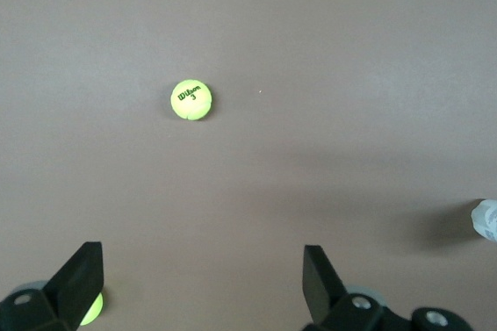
What's the horizontal offset of the ball at column 191, row 98 from the tool tip in this view? Measure in m. No need to be exact. 0.04 meters left
please estimate depth for the ball at column 191, row 98
Measure in m. No need to be exact. 0.55 meters
To aim straight at the ball at column 191, row 98, how far up or down in the end effector's frame should the gripper travel? Measure in m. No need to be exact. 0.09 meters up
